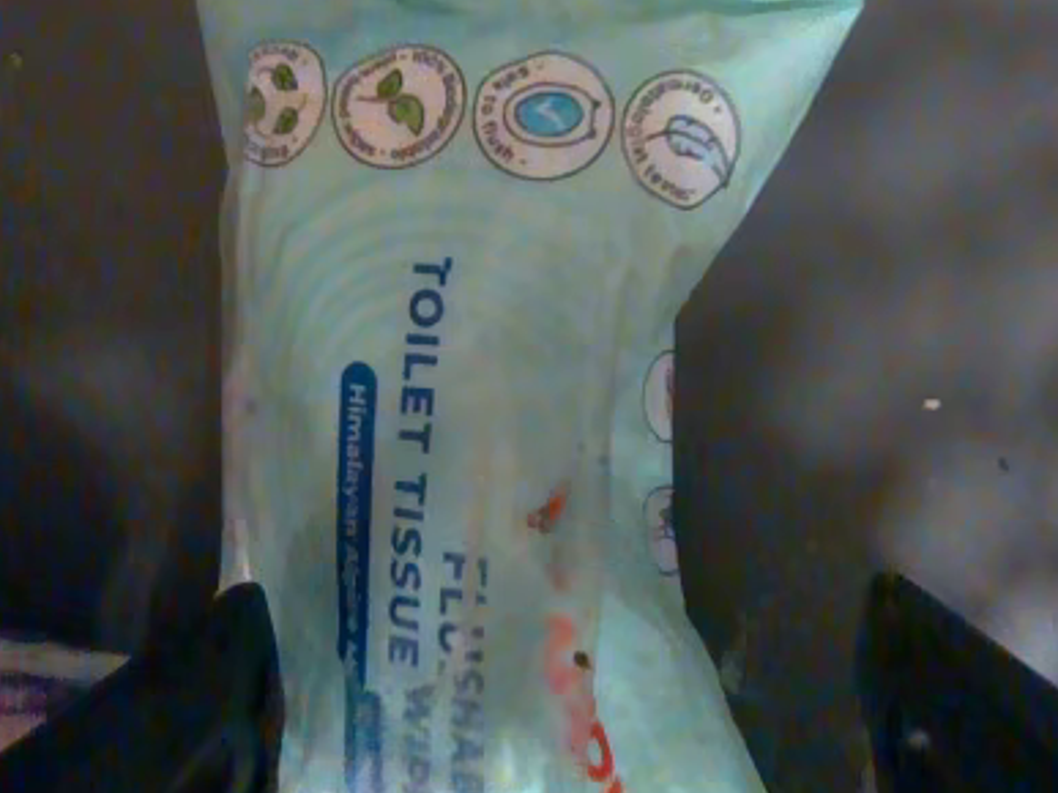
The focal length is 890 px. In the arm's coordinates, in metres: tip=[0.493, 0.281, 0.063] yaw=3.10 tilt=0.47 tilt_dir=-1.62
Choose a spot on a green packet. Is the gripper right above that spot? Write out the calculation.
Green packet: at (512, 97)
Going straight down, the gripper lands at: (565, 627)
Offset right in the picture ≈ -0.005 m
Offset up in the picture ≈ 0.056 m
Picture right, in the arm's axes = (cos(yaw), sin(yaw)) = (cos(3.10), sin(3.10)) = (-0.999, 0.042)
Picture up, in the arm's axes = (-sin(yaw), cos(yaw)) = (-0.042, -0.999)
Move = offset right * picture right + offset up * picture up = -0.005 * (-0.999, 0.042) + 0.056 * (-0.042, -0.999) = (0.003, -0.056) m
Target = tip + move = (0.493, 0.281) + (0.003, -0.056) = (0.496, 0.225) m
Length of the move = sqrt(0.003^2 + (-0.056)^2) = 0.056 m
Lined up (within 0.02 m)? 0.056 >= 0.02, so no
